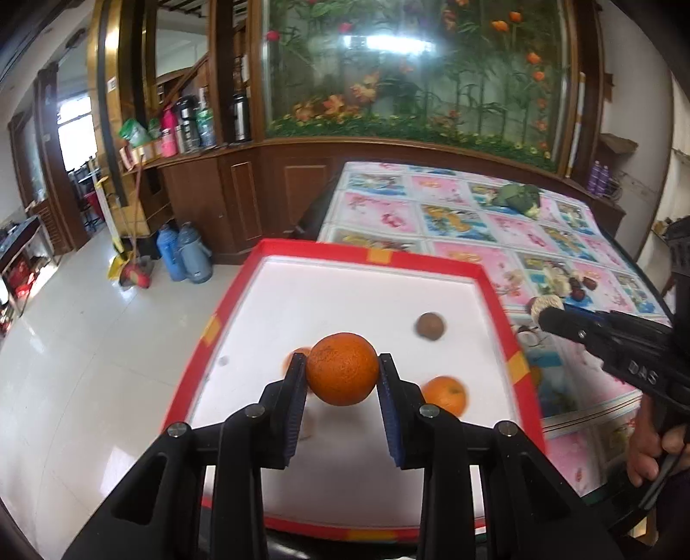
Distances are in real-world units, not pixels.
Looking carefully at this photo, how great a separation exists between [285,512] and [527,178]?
168.4 cm

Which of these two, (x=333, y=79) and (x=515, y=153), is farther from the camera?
(x=515, y=153)

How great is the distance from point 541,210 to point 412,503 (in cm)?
72.0

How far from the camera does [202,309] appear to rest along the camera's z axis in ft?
4.391

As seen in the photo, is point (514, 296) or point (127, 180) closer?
point (514, 296)

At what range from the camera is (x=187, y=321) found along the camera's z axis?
126.7 centimetres

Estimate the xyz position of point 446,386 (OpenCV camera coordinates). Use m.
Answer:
(0.071, 0.064, 0.163)

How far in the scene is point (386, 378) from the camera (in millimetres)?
102

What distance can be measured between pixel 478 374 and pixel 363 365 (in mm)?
152

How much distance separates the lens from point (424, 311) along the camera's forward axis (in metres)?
0.260

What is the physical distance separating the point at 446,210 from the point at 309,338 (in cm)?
39.3

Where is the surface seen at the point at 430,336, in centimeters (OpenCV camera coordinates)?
(7.7, 3.9, 22.2)

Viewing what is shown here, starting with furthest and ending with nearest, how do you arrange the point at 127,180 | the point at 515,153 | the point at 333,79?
the point at 127,180 → the point at 515,153 → the point at 333,79

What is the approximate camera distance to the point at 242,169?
1.279 m

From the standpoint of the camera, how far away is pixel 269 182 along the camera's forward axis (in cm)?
139.6

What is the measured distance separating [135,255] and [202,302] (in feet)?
2.500

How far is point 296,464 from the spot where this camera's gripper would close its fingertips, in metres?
0.085

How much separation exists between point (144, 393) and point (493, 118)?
2283 mm

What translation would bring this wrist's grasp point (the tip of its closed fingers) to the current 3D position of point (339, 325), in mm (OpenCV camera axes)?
(-2, -5, 109)

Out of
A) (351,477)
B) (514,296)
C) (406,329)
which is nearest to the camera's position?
(351,477)

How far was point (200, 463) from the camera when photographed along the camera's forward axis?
6.1 cm

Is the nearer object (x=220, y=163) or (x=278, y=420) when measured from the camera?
(x=278, y=420)

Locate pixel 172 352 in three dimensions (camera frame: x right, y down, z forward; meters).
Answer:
(-0.850, 0.303, 1.112)

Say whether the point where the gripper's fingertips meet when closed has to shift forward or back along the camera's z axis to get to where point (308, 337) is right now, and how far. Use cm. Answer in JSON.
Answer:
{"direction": "forward", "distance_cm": 9.7}

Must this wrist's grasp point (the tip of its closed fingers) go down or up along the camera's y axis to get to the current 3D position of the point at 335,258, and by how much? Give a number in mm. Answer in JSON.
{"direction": "up", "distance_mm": 72}

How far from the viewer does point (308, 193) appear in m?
1.421

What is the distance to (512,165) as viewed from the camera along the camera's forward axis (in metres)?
1.118
